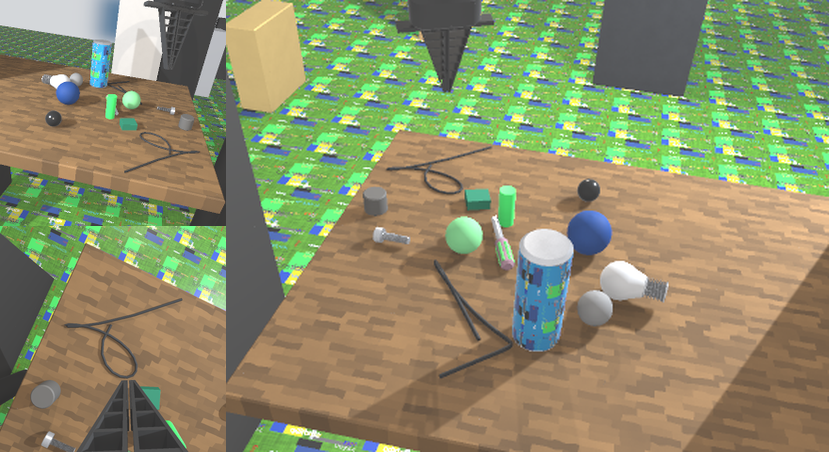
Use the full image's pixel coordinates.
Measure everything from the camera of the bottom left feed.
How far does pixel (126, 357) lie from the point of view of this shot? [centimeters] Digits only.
27.8
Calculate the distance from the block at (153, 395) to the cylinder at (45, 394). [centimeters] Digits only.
14.1
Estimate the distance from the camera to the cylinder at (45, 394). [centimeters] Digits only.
25.4
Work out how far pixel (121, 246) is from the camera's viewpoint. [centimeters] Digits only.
93.6
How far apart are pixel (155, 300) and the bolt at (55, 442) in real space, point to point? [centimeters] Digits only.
24.1
